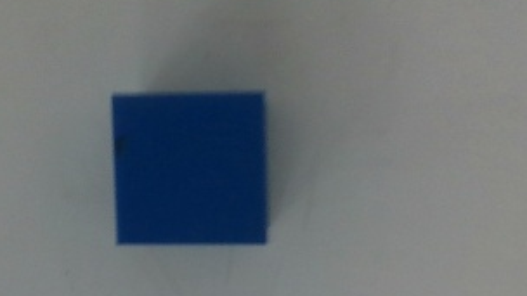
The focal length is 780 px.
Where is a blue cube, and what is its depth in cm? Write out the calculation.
Pixel: (188, 167)
Edges: (113, 168), (266, 168)
Size in pixels = 266 − 113 = 153 px
True size ≈ 5.2 cm
Distance = focal length × true size ÷ size in pixels = 780 × 5.2 ÷ 153 = 26.5 cm
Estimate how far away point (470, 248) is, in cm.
30.1
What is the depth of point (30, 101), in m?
0.31
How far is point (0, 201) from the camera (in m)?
0.31
